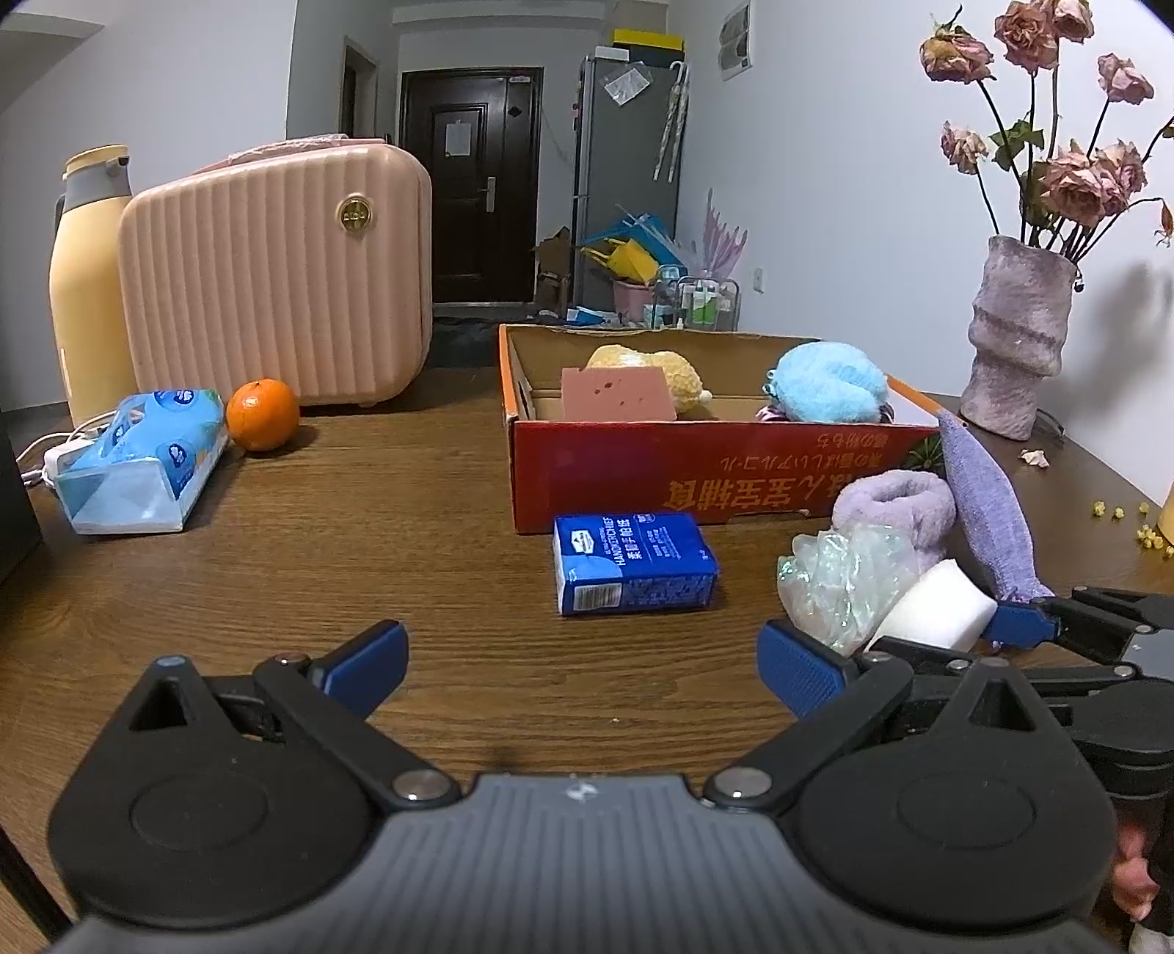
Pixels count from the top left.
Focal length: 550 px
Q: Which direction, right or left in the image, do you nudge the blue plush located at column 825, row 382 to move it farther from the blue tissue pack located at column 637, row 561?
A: right
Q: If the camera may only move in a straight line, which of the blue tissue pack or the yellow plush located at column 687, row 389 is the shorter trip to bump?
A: the blue tissue pack
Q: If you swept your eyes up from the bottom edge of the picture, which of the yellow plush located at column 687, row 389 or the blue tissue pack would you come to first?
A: the blue tissue pack
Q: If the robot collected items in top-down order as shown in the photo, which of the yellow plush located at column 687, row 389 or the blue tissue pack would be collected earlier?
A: the yellow plush
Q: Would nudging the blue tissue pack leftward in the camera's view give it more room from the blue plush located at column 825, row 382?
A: yes
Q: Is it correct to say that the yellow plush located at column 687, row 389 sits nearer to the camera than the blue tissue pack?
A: no
